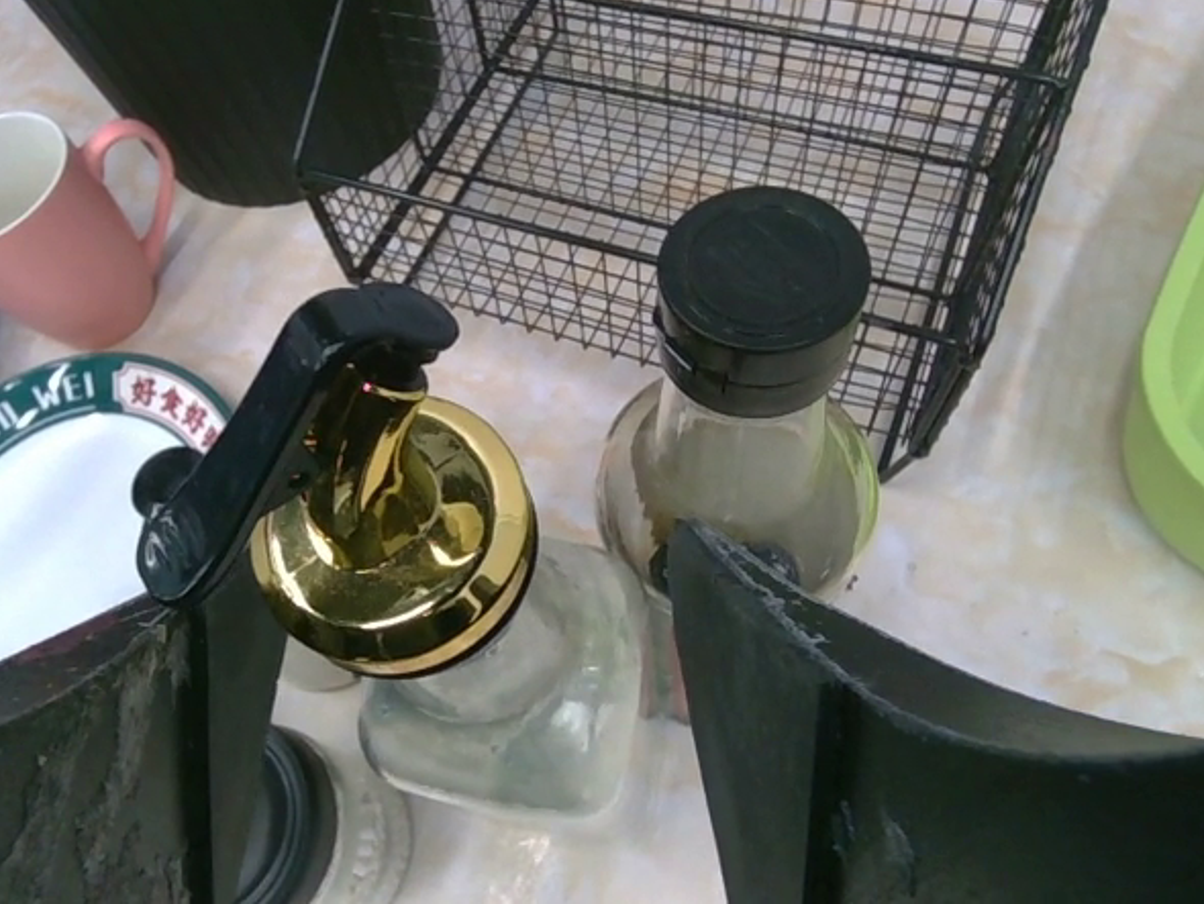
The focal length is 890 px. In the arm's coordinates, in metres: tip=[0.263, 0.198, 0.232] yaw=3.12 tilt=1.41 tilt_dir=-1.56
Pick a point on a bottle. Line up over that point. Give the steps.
Bottle: pixel (739, 454)
Spot straight below the gripper: (479, 541)
Gap right in the image ≈ 0.046 m
Gap up in the image ≈ 0.015 m
Image right, in the arm's axes = (cos(yaw), sin(yaw)) = (cos(3.12), sin(3.12)) = (-1.000, 0.022)
Image up, in the arm's axes = (-sin(yaw), cos(yaw)) = (-0.022, -1.000)
Move = gap right × image right + gap up × image up = 0.046 × (-1.000, 0.022) + 0.015 × (-0.022, -1.000) = (-0.046, -0.014) m
New position = tip + move = (0.263, 0.198) + (-0.046, -0.014) = (0.217, 0.184) m
Length of the move = √((-0.046)² + (-0.014)²) = 0.048 m
Lined up to begin with (within 0.02 m)? 0.048 ≥ 0.02, so no
